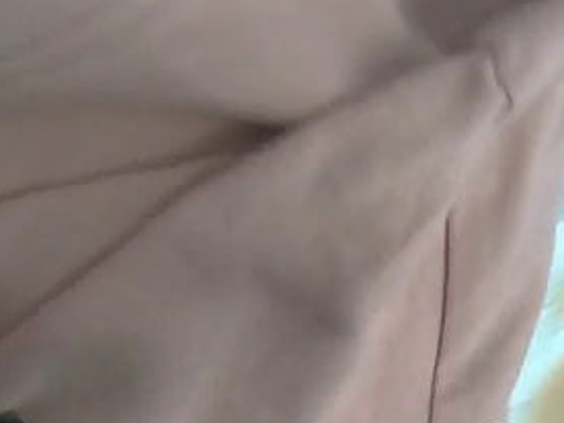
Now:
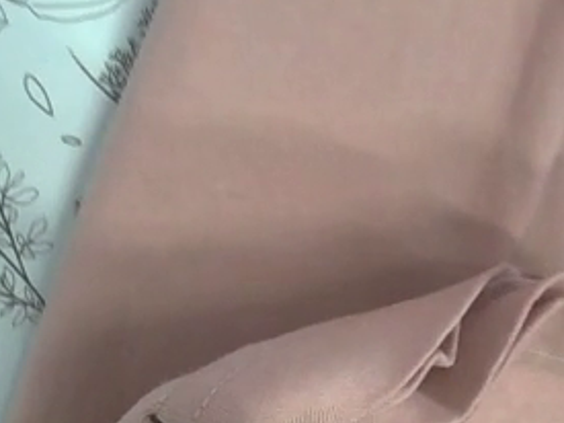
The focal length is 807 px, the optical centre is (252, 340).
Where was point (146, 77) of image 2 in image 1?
out of view
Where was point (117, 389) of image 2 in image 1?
out of view
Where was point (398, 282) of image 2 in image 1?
out of view
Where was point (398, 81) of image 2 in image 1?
out of view
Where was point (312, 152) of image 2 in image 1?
out of view
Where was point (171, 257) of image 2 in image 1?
out of view
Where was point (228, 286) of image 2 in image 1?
out of view
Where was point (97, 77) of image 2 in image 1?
out of view
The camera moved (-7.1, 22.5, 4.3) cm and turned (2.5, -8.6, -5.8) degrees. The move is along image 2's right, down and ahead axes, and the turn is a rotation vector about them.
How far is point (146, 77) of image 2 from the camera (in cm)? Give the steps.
Match in image 1: out of view, so can't triangulate
Depth by eye ≈ 16.4 cm
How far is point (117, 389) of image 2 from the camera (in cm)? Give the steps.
Match in image 1: out of view, so can't triangulate
Depth by eye ≈ 19.1 cm
